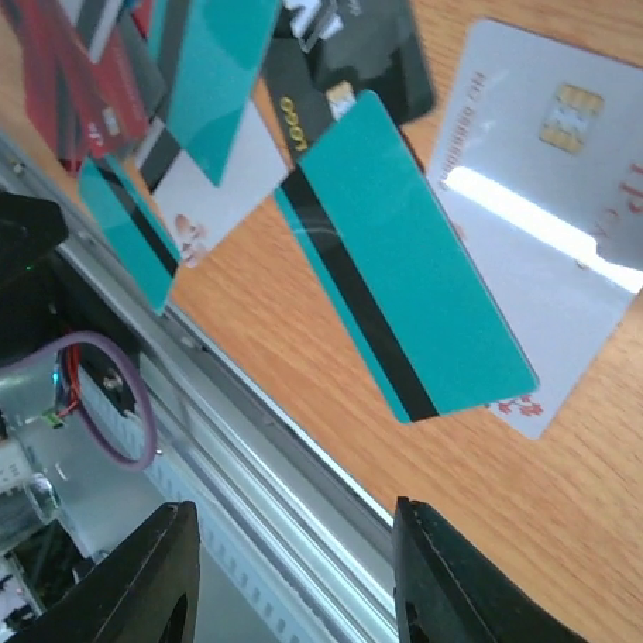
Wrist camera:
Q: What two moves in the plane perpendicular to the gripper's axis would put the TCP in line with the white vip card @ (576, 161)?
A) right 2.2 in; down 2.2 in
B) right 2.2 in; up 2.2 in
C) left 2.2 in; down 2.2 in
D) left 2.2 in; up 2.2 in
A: B) right 2.2 in; up 2.2 in
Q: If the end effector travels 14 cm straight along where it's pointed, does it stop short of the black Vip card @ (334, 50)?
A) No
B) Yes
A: A) No
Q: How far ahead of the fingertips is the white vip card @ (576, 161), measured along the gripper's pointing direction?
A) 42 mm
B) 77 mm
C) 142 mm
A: A) 42 mm
